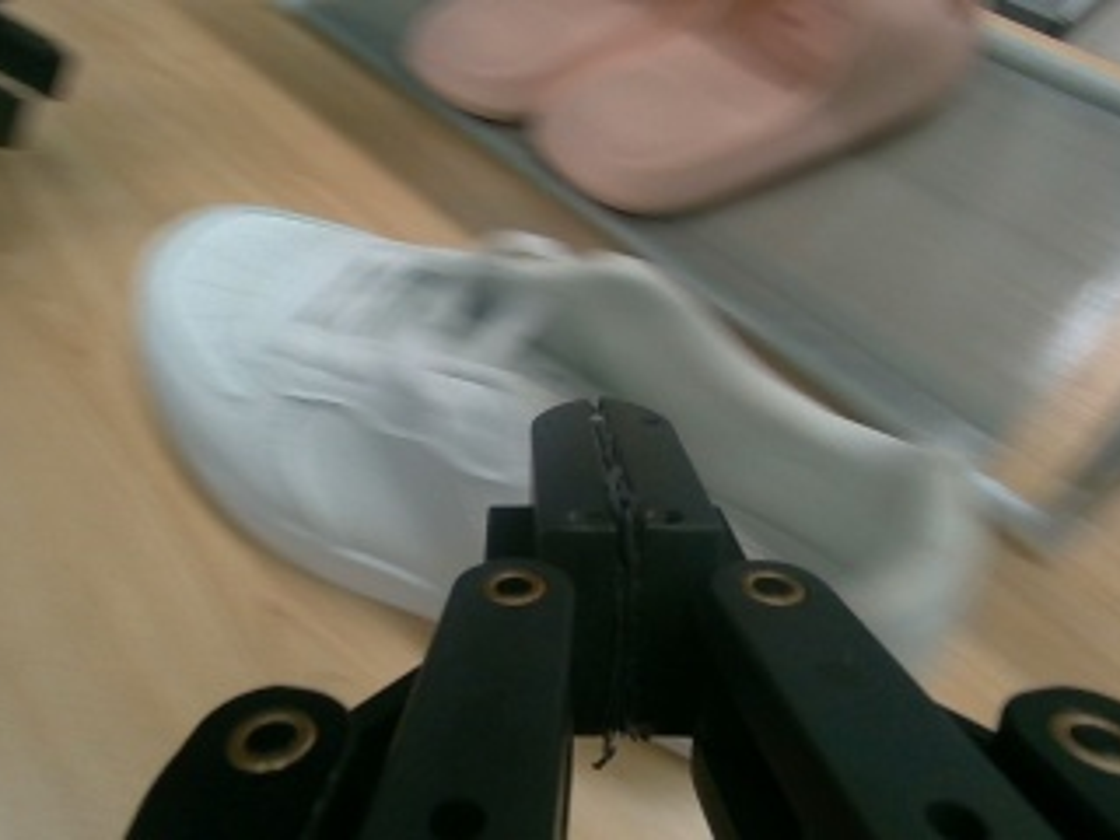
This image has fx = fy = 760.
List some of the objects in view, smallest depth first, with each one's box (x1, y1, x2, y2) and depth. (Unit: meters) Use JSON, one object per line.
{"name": "pink slipper", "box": [532, 0, 976, 214], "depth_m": 0.348}
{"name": "pink slipper", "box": [406, 0, 724, 119], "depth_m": 0.360}

